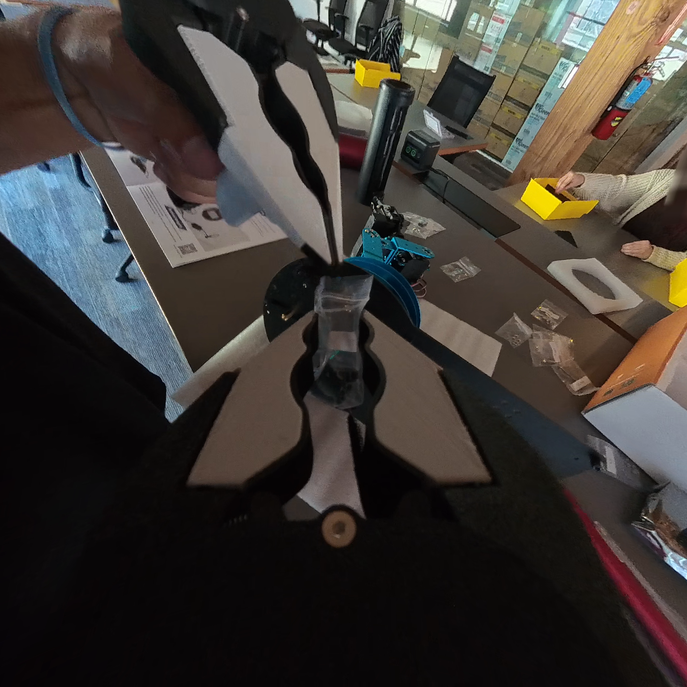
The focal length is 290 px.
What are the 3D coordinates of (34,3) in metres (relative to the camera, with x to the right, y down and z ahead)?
(-2.333, -2.569, 2.174)

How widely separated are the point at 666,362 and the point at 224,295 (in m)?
0.52

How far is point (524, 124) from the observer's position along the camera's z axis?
3.42m

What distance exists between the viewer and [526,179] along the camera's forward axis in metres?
2.31

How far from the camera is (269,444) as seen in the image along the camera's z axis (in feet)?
0.23

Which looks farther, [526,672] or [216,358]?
[216,358]

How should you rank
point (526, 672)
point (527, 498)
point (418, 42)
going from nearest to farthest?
point (526, 672)
point (527, 498)
point (418, 42)

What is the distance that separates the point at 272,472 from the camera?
6.6cm

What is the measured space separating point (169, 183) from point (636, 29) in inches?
109.75

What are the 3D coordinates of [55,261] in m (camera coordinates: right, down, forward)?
(-1.664, -0.474, 1.666)

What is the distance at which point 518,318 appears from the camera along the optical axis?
0.45 m

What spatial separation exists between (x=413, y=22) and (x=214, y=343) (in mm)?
5743

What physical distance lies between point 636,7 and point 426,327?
262.5 centimetres

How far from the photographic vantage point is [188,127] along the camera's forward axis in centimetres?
13.9

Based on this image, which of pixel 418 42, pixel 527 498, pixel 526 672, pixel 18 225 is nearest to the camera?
pixel 526 672

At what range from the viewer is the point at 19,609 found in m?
0.13

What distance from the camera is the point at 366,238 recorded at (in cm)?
36.6

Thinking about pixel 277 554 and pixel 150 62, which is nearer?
pixel 277 554

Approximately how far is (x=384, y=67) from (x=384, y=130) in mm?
2476

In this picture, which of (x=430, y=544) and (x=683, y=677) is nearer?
(x=430, y=544)

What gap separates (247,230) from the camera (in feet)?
1.51

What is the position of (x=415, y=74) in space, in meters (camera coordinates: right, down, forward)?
(1.027, -3.856, 4.165)
